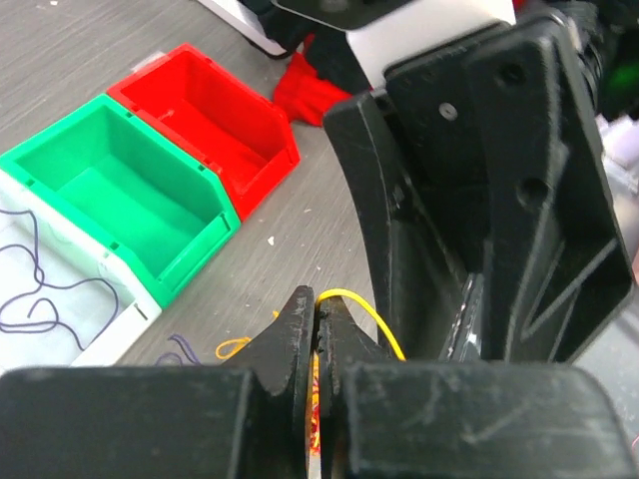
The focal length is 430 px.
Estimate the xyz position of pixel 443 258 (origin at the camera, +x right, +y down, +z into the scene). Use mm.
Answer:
(51, 8, 178)

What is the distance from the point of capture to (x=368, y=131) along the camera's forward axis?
0.507 feet

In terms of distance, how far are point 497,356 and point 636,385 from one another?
1.973 feet

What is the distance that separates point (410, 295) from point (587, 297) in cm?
6.2

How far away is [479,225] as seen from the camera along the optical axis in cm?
16.8

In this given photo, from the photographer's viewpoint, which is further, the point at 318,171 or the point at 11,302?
the point at 318,171

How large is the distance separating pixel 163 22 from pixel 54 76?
17.4 cm

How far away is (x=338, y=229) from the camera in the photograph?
535 millimetres

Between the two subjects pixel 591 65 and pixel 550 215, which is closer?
pixel 550 215

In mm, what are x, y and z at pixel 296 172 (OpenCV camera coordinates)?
(-30, -86, 553)

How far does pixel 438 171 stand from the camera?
165mm

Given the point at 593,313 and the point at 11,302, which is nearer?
the point at 593,313

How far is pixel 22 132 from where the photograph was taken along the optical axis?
1.501 feet

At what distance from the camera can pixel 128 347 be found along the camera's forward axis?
1.215 ft

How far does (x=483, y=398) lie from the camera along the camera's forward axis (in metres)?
0.033

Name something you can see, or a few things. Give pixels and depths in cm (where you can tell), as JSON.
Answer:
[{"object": "green bin", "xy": [196, 239], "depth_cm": 41.7}, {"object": "red bin", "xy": [267, 151], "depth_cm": 53.0}, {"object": "yellow strand", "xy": [369, 309]}]

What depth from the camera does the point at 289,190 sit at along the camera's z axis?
1.763 ft

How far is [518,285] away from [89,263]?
355 millimetres
